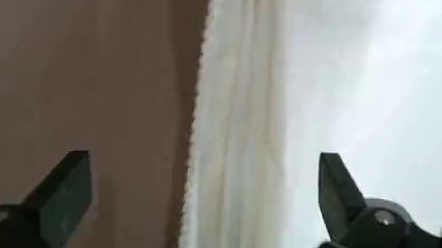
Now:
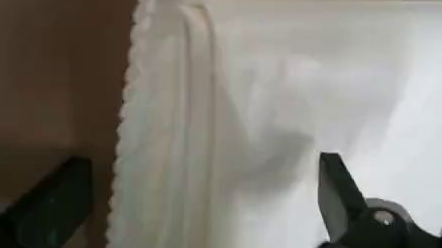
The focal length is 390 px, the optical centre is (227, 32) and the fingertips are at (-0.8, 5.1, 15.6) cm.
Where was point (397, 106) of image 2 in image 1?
[410, 39]
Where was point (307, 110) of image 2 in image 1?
[342, 35]
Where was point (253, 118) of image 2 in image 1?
[301, 38]
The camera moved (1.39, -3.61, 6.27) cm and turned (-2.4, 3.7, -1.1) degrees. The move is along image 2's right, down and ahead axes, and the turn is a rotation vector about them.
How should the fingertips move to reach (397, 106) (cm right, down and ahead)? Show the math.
Same point in image 1: (410, 39)
Lens distortion: small
With the camera's turn undone = (410, 39) rotated by (2.4, -3.7, 1.1) degrees = (380, 26)
Parallax in y = 26 - 106 = -80 px
Pixels from centre = 26 - 32 = -6 px
Depth = (focal length * move down - pixels from centre * move ahead) / parallax = (390 * (-3.61) - (-6) * 6.27) / (-80) = (-1407.9 - (-37.62)) / (-80) = -1370.28 / (-80) = 17.1 cm
Right of the camera = (x - centre x) * depth / focal length = (397 - 227) * 17.1 / 390 = 7.5 cm
Down from the camera = (y - centre y) * depth / focal length = (106 - 32) * 17.1 / 390 = 3.2 cm
Offset = (right, down, depth) - fingertips = (7.5, 3.2, 17.1) - (-0.8, 5.1, 15.6) = (8.3, -1.9, 1.5) cm
Between the fingers? no
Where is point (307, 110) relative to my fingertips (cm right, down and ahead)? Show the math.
Same point in image 1: (342, 35)
Lens distortion: small
With the camera's turn undone = (342, 35) rotated by (2.4, -3.7, 1.1) degrees = (315, 21)
Parallax in y = 21 - 110 = -89 px
Pixels from centre = 21 - 32 = -11 px
Depth = (focal length * move down - pixels from centre * move ahead) / parallax = (390 * (-3.61) - (-11) * 6.27) / (-89) = (-1407.9 - (-68.97)) / (-89) = -1338.93 / (-89) = 15.0 cm
Right of the camera = (x - centre x) * depth / focal length = (307 - 227) * 15.0 / 390 = 3.1 cm
Down from the camera = (y - centre y) * depth / focal length = (110 - 32) * 15.0 / 390 = 3.0 cm
Offset = (right, down, depth) - fingertips = (3.1, 3.0, 15.0) - (-0.8, 5.1, 15.6) = (3.9, -2.1, -0.6) cm
Between the fingers? no
